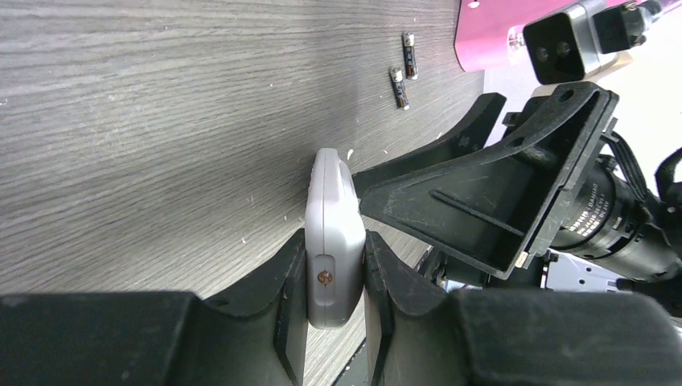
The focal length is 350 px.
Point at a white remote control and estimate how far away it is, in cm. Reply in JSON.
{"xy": [334, 227], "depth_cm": 11.1}
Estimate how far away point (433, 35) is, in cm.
39.3
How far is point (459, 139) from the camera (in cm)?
22.8
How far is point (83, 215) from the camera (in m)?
0.12
